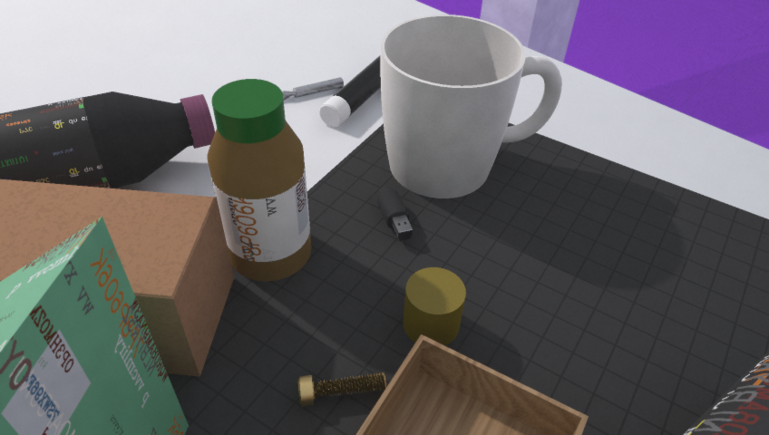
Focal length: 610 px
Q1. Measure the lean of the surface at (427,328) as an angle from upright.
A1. 0°

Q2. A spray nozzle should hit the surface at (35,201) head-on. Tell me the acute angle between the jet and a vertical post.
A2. 0°

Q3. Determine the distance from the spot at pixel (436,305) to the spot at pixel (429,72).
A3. 16.5cm

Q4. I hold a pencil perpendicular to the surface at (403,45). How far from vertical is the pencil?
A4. 88°

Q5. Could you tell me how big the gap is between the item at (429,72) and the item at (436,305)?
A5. 7.2cm

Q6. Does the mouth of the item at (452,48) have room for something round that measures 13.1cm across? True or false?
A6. false

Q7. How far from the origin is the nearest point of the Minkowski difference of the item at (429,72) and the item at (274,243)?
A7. 6.1cm

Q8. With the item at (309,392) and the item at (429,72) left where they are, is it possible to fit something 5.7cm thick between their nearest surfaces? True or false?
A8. true

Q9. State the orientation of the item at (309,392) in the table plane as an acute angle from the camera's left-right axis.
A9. 9°

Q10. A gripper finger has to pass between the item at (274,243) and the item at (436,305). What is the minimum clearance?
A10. 6.0cm

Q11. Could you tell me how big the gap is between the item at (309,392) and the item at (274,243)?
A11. 6.3cm

